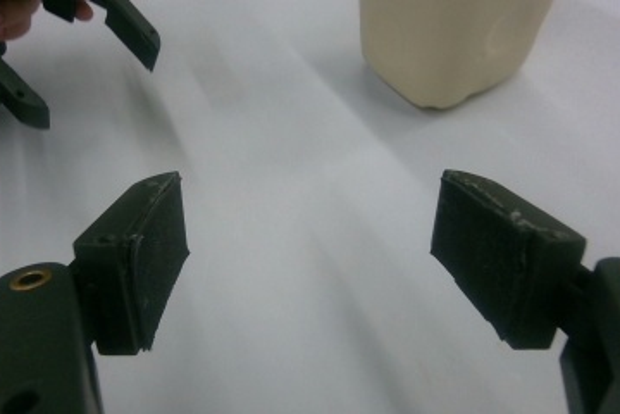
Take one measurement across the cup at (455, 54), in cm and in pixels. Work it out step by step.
Real size: about 9.3 cm
Edge pixels: (362, 54), (527, 54)
Size in the image = 527 - 362 = 165 px
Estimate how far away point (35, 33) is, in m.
0.376
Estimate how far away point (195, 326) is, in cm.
17.8
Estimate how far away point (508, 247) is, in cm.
7.5
